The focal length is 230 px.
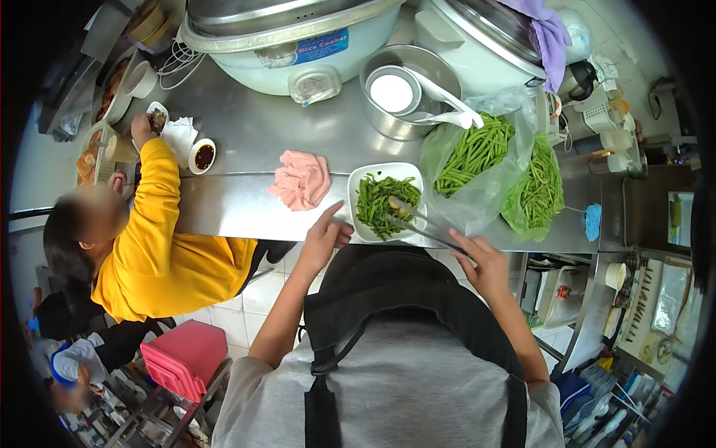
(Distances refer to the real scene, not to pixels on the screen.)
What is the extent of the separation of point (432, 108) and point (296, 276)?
0.463 m

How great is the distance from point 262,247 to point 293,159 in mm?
522

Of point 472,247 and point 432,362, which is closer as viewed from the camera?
point 432,362

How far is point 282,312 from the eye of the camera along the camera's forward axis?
0.339 meters

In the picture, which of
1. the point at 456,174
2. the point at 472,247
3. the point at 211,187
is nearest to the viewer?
the point at 472,247

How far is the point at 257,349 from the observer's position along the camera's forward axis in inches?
12.82

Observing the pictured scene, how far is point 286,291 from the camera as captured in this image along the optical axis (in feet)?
1.184

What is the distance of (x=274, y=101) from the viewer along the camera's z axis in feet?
1.531

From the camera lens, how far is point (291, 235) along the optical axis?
48.8cm

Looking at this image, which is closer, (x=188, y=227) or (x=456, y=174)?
(x=456, y=174)

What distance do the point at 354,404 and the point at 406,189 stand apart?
38.1 centimetres

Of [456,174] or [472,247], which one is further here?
[456,174]

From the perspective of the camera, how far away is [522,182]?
1.296 ft

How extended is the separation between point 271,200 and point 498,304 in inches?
19.46

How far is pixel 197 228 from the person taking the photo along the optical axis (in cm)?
47.5

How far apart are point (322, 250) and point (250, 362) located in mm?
217

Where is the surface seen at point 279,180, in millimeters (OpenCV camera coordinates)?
(-171, -116, 462)

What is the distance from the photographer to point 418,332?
0.203 m

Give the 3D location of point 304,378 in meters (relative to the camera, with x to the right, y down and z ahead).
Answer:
(-0.050, 0.131, 0.175)

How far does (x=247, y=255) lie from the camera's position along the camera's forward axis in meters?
0.742

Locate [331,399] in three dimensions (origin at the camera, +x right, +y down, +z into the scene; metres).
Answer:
(-0.023, 0.135, 0.151)

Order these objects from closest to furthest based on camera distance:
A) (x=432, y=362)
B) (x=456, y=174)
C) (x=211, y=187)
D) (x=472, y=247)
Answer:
(x=432, y=362)
(x=472, y=247)
(x=456, y=174)
(x=211, y=187)

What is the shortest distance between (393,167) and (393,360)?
1.230ft
